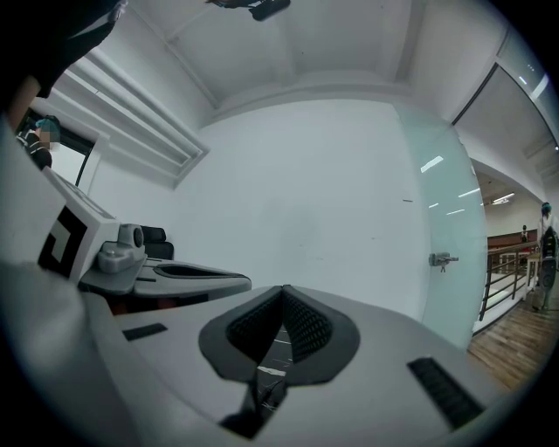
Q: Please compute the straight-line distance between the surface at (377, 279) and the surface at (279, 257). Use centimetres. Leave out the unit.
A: 66.9
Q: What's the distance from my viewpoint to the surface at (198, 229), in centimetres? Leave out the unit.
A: 109.4
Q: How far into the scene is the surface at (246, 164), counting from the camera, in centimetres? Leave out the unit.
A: 107.9
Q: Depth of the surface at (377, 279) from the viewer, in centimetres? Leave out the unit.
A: 70.9
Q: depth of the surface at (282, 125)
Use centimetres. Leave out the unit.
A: 106.9
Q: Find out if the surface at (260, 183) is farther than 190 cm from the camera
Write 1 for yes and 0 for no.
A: 0
